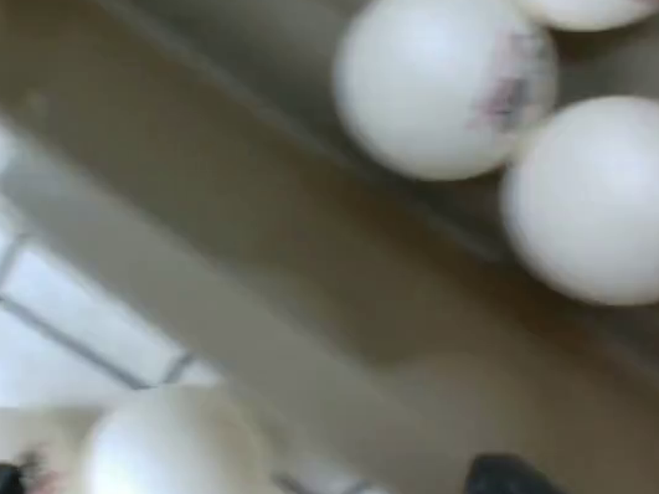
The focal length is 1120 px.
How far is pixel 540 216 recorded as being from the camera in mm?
207

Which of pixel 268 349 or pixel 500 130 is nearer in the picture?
pixel 268 349

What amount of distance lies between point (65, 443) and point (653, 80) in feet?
0.473

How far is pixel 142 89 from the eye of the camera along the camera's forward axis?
21.4cm

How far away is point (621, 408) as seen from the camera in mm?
215

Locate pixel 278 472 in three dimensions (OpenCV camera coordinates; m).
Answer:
(-0.011, 0.050, 0.249)

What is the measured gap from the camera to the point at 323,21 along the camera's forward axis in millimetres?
244

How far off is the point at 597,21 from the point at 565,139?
0.025 m

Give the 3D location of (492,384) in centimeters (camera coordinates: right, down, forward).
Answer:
(2.6, 2.2, 18.8)

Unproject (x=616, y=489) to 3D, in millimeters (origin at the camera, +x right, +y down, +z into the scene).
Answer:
(44, 37, 180)

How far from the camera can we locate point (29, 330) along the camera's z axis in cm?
25.3

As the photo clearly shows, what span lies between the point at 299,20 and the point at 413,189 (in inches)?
1.74

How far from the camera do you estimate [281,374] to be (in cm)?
15.8

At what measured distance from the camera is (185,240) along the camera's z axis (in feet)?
0.535

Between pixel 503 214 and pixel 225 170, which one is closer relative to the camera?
pixel 225 170

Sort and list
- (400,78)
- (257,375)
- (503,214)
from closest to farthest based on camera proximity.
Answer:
(257,375)
(400,78)
(503,214)

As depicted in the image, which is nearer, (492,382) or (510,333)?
(492,382)

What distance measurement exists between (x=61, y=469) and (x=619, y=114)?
13.0 centimetres

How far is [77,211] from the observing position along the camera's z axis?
0.162m

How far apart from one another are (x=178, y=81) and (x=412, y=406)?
101mm

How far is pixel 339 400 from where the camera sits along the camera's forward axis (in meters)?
0.158

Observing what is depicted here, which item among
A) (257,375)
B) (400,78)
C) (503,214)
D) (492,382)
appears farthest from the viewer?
(503,214)

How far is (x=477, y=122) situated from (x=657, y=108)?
3.2 centimetres
